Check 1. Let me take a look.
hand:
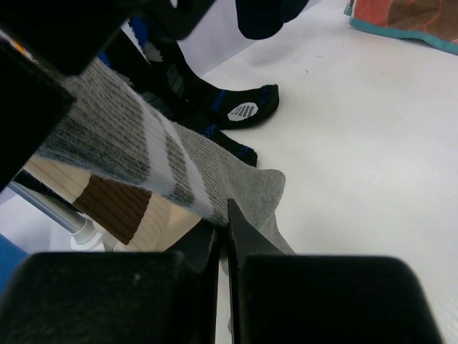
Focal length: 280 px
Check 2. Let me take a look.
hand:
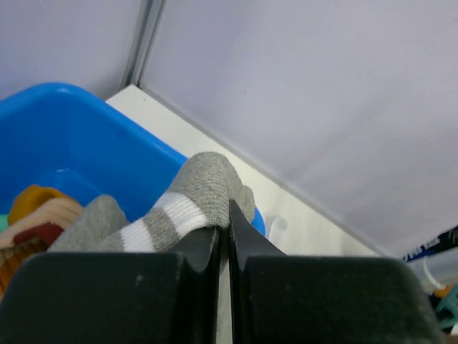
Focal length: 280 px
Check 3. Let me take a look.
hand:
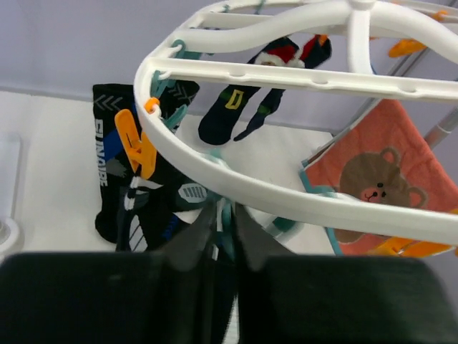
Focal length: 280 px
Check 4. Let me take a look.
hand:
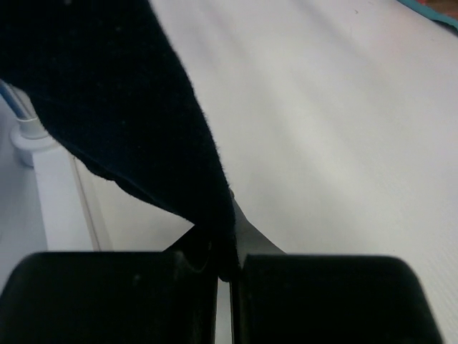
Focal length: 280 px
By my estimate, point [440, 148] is 28 centimetres from the camera.
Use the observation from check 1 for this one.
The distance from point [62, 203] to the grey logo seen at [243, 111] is 27 centimetres.
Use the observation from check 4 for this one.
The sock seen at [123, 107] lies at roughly 6 centimetres from the camera.
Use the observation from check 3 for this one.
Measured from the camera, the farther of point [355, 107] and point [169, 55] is point [355, 107].
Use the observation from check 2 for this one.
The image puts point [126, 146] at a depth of 33 centimetres.
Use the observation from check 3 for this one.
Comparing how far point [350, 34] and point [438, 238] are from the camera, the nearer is point [438, 238].
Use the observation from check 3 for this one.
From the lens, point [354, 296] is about 3 centimetres away.
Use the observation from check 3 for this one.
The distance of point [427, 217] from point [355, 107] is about 75 centimetres.
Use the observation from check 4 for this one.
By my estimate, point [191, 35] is 40 centimetres from the camera.
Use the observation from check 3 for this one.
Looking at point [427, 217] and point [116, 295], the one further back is point [427, 217].
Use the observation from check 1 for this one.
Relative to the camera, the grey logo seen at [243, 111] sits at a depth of 43 centimetres.
